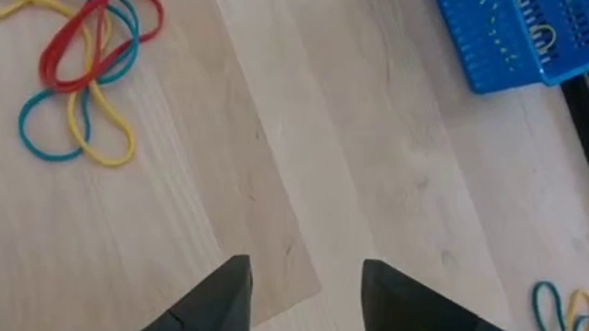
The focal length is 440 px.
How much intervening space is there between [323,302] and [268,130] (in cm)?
10.0

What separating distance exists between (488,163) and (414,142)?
7.2cm

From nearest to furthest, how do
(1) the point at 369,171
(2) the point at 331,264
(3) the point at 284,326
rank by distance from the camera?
(3) the point at 284,326 < (2) the point at 331,264 < (1) the point at 369,171

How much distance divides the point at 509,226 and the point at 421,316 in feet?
0.955

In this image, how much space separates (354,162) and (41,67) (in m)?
0.174

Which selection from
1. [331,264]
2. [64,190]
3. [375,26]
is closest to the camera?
[64,190]

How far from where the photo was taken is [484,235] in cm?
31.6

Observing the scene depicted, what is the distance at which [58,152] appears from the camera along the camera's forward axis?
0.627 feet

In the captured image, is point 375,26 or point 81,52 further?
point 375,26

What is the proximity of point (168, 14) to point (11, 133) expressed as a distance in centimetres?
9.9

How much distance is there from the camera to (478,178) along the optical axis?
32.7cm

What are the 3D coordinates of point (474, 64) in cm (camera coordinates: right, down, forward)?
(12.9, -7.1, 33.0)

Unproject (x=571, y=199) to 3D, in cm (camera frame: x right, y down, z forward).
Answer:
(23.1, 2.9, 37.9)

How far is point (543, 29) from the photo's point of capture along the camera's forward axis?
0.378 meters

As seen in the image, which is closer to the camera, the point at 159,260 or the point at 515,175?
the point at 159,260

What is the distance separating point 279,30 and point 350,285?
15.4cm

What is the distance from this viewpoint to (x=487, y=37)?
314 mm

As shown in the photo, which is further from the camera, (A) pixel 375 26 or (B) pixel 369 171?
(A) pixel 375 26

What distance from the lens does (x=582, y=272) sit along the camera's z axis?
364mm

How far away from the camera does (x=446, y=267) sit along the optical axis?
0.292 meters

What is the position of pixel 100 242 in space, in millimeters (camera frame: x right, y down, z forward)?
(-87, 34, 191)

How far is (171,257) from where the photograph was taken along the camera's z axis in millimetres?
205

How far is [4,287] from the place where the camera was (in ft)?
0.553
